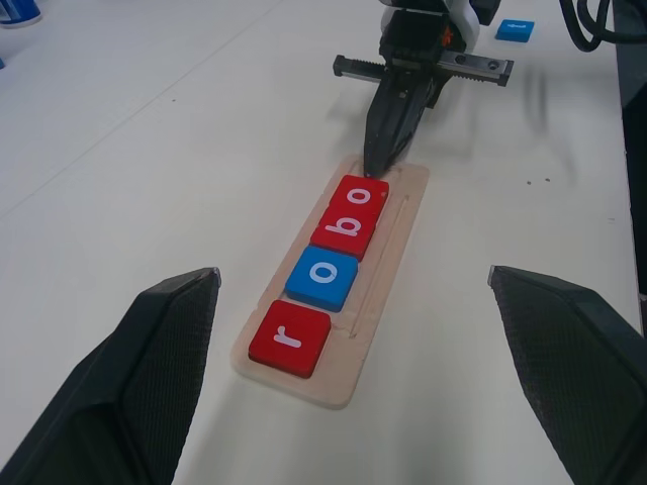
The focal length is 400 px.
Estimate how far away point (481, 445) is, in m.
0.157
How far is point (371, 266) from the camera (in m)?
0.214
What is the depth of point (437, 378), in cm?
17.5
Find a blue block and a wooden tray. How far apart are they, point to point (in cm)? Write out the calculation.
Blue block: at (516, 29), depth ≈ 38.7 cm
Wooden tray: at (389, 265), depth ≈ 21.5 cm
Offset in the image plane ≈ 26.9 cm
Depth offset = 38.7 − 21.5 = 17.2 cm
Total distance = √(offset in the image plane² + depth offset²) = √(26.9² + 17.2²) = 31.9 cm
